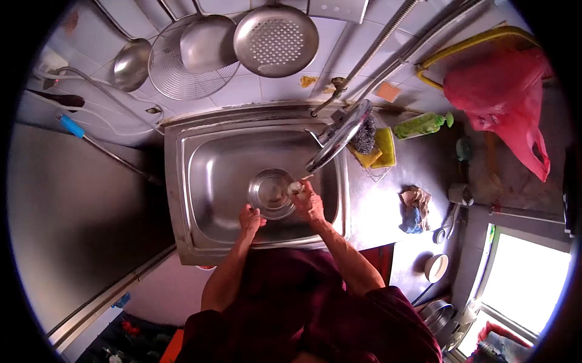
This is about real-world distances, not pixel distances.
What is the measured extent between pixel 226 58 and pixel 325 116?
0.444 metres

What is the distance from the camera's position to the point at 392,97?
45.8 cm

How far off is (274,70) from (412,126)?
54.7 cm

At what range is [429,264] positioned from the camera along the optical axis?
655 mm

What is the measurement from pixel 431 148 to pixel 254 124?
0.776 m

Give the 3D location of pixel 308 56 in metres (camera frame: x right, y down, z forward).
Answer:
(0.023, -0.194, 0.223)

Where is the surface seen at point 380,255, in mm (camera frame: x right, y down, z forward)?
(428, 329, 799)

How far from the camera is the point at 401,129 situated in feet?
1.978

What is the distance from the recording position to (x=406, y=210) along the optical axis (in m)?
0.659

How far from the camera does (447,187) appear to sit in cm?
69.4

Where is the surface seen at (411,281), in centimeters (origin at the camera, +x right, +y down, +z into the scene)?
(58.2, 46.1, 69.6)

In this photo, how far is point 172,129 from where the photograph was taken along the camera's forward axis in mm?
556

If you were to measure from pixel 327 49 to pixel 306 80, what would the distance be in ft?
0.389

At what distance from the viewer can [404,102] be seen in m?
0.564

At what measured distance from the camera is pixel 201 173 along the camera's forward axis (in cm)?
66.5

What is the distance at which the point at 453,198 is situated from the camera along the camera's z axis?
66.2 cm
